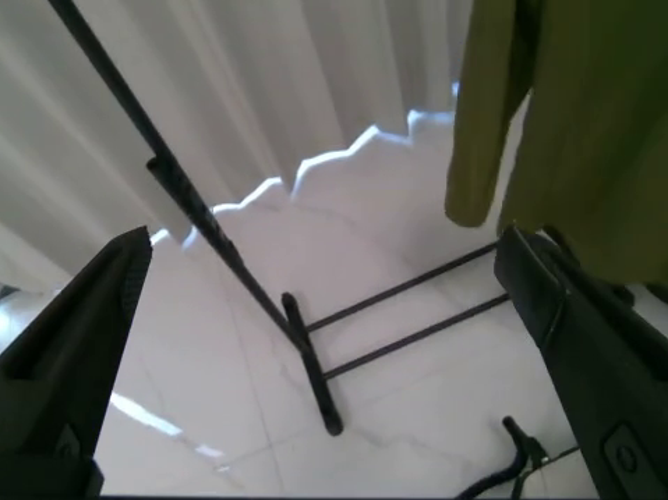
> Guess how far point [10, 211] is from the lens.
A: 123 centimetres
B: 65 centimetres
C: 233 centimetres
A
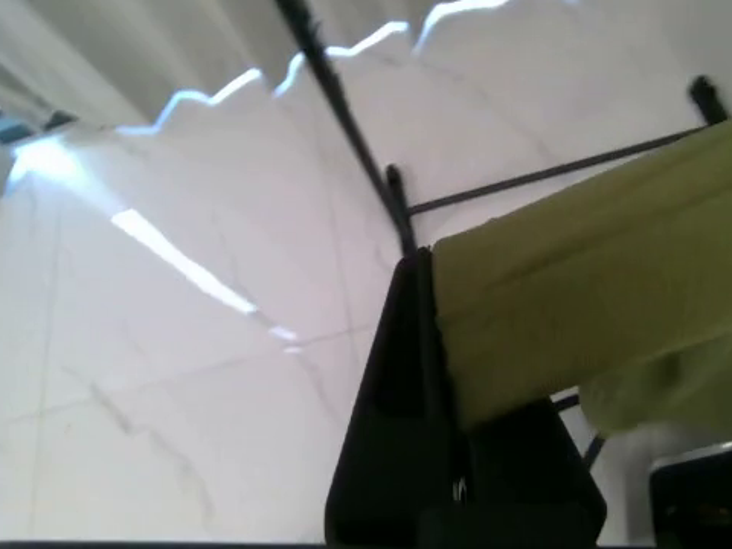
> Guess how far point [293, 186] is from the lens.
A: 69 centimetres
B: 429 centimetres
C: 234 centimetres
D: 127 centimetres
D
